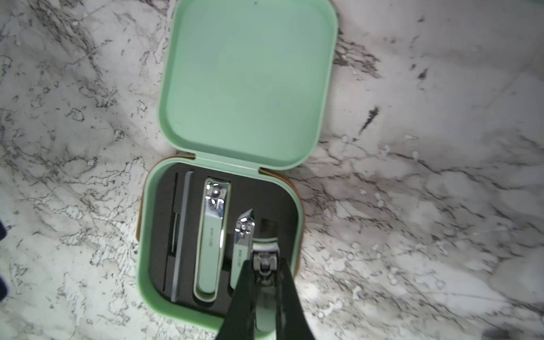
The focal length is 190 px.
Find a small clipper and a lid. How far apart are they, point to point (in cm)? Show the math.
Small clipper: at (216, 189), depth: about 12.6 cm
Lid: at (252, 52), depth: about 13.1 cm
Offset across the image: about 9.0 cm
Depth offset = 13.1 - 12.6 = 0.5 cm
Straight-line distance = sqrt(offset across the image^2 + depth offset^2) = sqrt(9.0^2 + 0.5^2) = 9.0 cm
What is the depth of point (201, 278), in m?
0.14
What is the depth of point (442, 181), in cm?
12.4
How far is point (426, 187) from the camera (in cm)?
12.6
